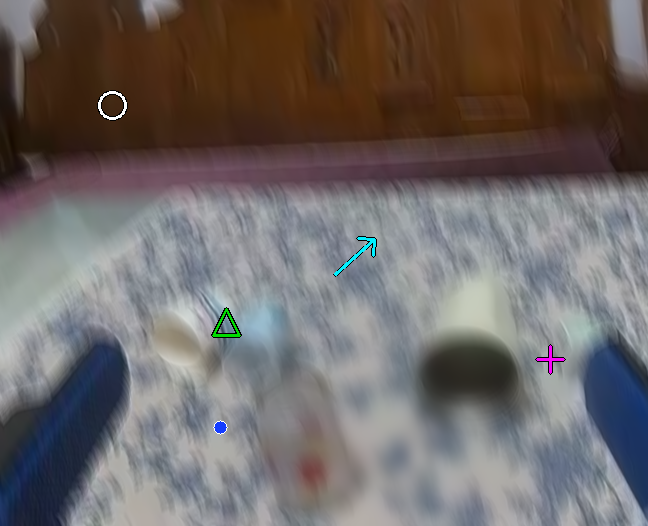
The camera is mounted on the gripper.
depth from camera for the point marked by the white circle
185.9 cm
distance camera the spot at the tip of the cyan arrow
80.9 cm
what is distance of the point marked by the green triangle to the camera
60.4 cm
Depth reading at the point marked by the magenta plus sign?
51.5 cm
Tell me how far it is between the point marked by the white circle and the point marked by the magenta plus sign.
178.1 cm
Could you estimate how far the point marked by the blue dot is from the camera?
50.4 cm
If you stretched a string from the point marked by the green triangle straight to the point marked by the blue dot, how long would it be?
13.4 cm
